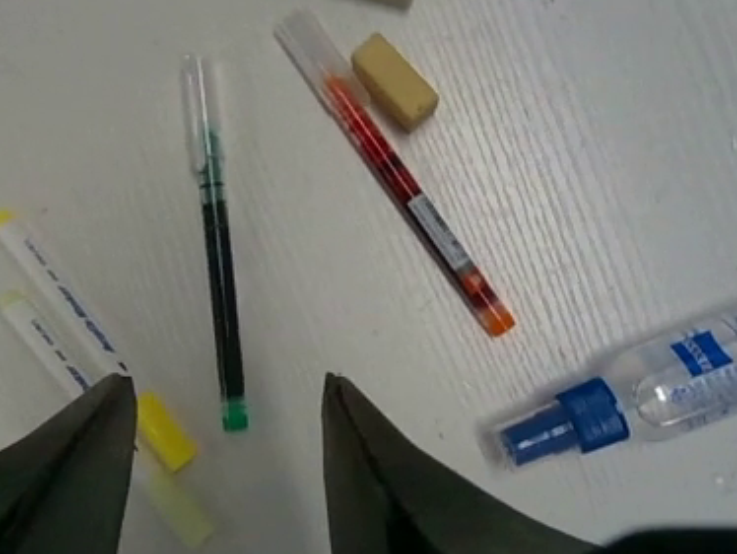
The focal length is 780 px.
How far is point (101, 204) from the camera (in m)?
0.302
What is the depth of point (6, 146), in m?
0.308
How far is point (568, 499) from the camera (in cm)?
27.8
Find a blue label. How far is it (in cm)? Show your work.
Pixel: (590, 405)
Endpoints: (579, 386), (608, 444)
Size in pixels = sqrt((608 - 579)^2 + (444 - 386)^2) = 65 px
Physical size ≈ 2.1 cm
Distance from the camera = focal length * physical size / size in pixels = 780 * 2.1 / 65 = 25.2 cm
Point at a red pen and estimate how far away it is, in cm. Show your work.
Pixel: (324, 66)
Endpoints: (288, 16), (507, 329)
Size in pixels = sqrt((507 - 288)^2 + (329 - 16)^2) = 382 px
Physical size ≈ 14.0 cm
Distance from the camera = focal length * physical size / size in pixels = 780 * 14.0 / 382 = 28.6 cm
